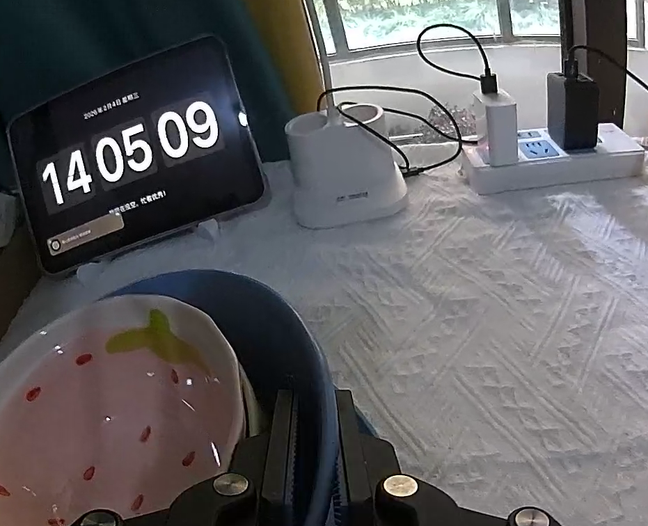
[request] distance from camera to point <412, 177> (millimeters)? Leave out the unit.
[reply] 400
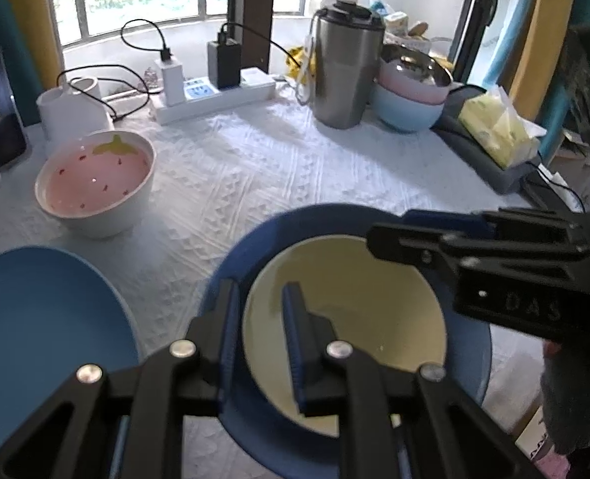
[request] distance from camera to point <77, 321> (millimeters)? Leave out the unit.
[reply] 177
